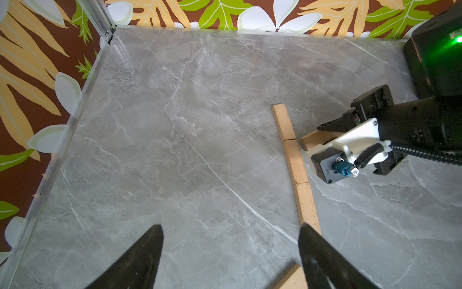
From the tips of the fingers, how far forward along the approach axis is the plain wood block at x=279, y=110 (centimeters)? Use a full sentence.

Ignoring sideways offset, the plain wood block at x=279, y=110 is ahead of the fingertips along the gripper's axis by 25.7 cm.

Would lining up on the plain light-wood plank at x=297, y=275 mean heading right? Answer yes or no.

yes

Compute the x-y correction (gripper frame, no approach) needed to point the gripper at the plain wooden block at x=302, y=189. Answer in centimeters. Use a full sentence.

The sideways and vertical offset from the gripper's axis to the plain wooden block at x=302, y=189 is 12.0 cm right and 9.8 cm down.

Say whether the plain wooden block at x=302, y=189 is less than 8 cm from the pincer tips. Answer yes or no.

no

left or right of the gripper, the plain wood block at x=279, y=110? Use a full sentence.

To reach the plain wood block at x=279, y=110, the hand has to go right.

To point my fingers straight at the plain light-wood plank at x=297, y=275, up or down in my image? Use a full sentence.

In the gripper's camera frame, the direction toward the plain light-wood plank at x=297, y=275 is down.

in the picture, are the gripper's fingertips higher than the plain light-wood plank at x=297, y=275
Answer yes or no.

Yes.

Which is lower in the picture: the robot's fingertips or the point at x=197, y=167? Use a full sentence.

In the picture, the robot's fingertips appear lower than the point at x=197, y=167.

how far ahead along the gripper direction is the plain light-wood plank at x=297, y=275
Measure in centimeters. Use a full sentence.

For the fingertips to be even with the plain light-wood plank at x=297, y=275, the arm must advance 5.9 cm.

